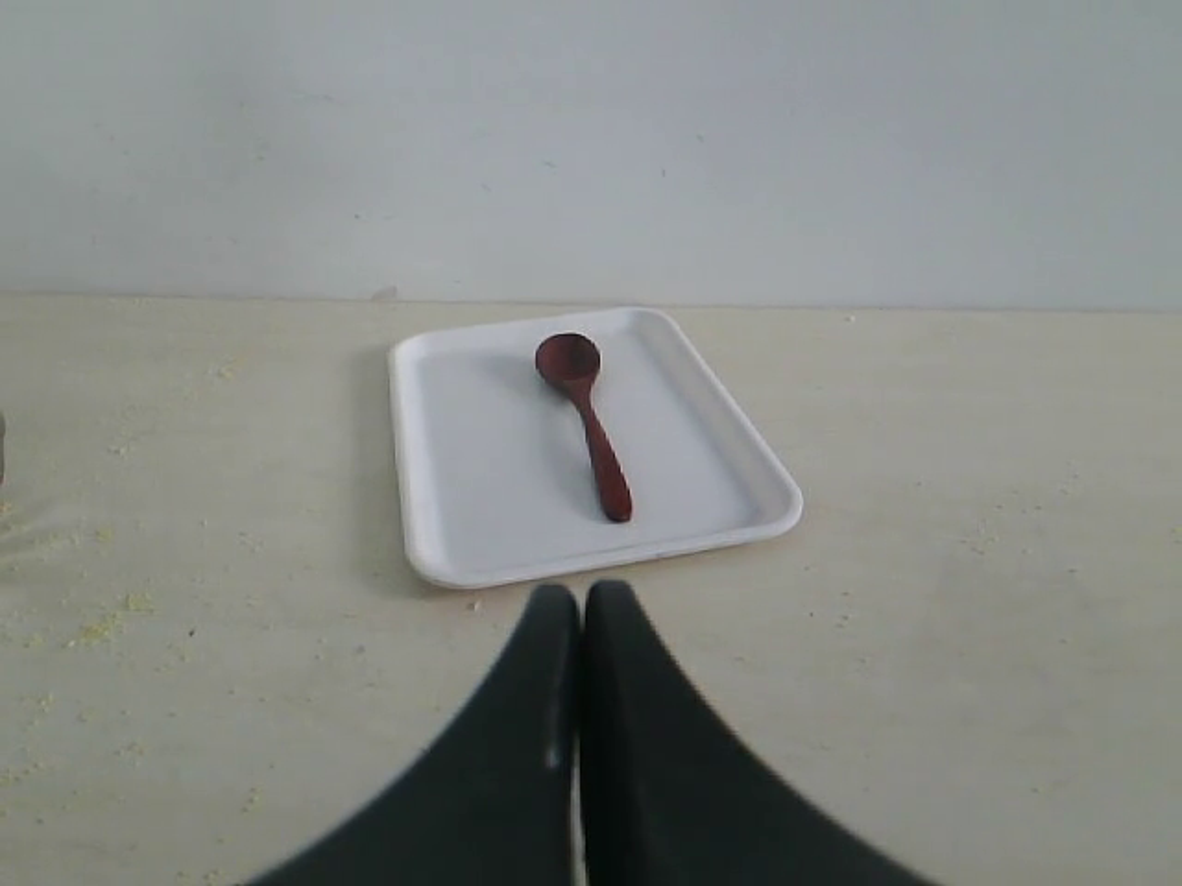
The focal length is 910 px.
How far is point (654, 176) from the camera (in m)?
0.623
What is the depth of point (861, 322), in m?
0.650
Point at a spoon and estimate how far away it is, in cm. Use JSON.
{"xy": [567, 359], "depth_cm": 57.3}
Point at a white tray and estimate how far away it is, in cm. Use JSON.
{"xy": [494, 469], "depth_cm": 49.6}
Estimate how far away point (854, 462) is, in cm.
49.8
